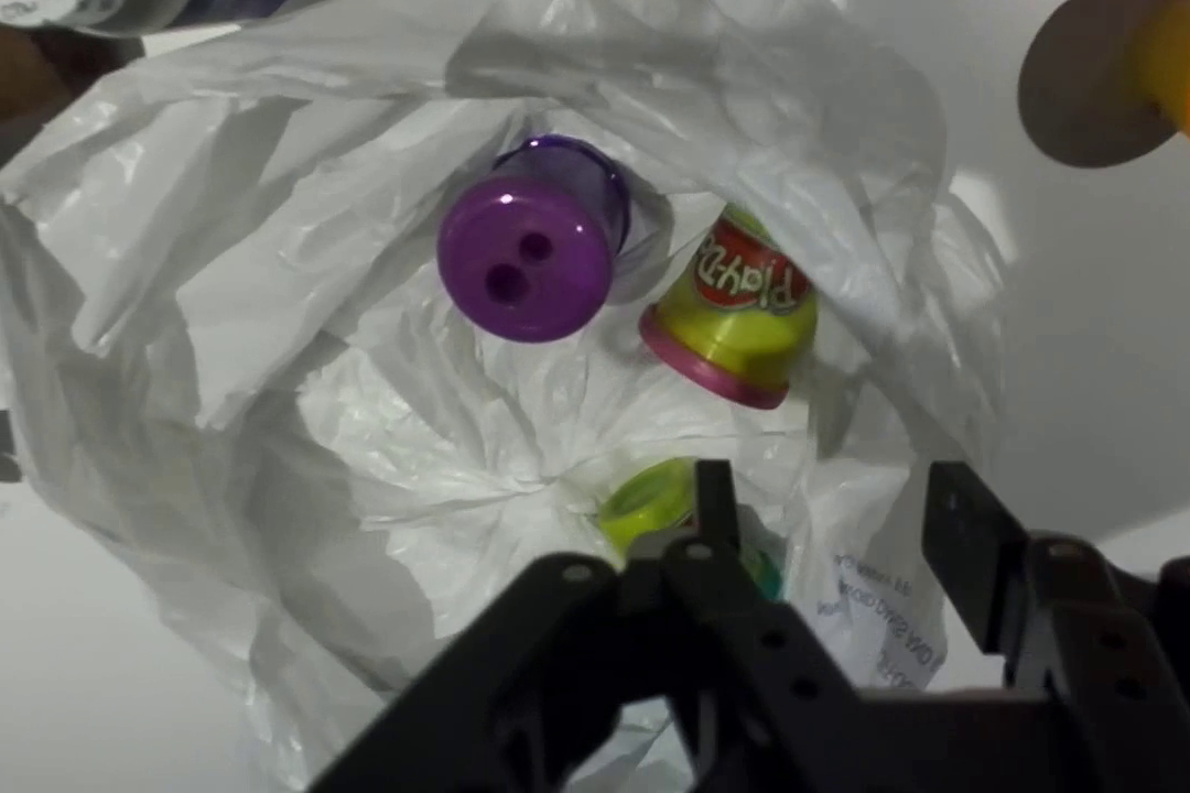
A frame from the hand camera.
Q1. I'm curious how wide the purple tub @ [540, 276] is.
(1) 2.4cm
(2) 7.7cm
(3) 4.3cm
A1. (3)

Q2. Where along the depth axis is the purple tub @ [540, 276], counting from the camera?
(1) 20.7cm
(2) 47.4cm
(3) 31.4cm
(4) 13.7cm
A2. (1)

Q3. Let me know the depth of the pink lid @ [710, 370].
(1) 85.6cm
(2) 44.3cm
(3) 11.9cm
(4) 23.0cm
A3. (4)

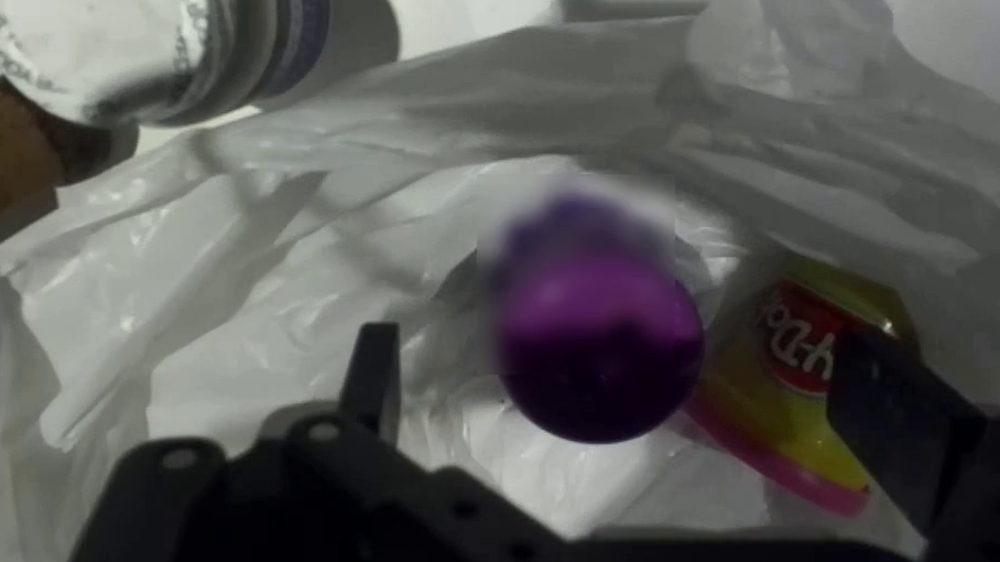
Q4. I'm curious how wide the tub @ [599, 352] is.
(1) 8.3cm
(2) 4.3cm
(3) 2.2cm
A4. (2)

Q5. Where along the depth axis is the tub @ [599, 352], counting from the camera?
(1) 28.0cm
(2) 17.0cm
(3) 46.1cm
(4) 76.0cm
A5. (2)

